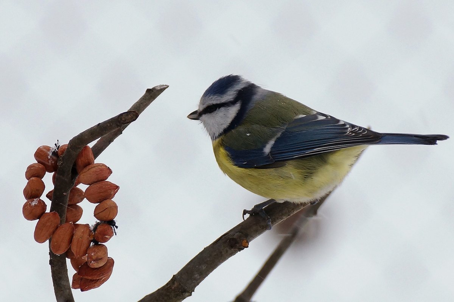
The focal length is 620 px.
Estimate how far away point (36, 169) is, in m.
0.18
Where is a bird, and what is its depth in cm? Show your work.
Pixel: (283, 141)
Endpoints: (187, 116), (447, 138)
Span in the image = sqrt((447 - 187)**2 + (138 - 116)**2) = 261 px
Actual span ~ 11.3 cm
Depth = focal length * actual span / span in the image = 620 * 11.3 / 261 = 26.8 cm
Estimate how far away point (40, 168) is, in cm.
18.1
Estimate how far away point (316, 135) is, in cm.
26.6
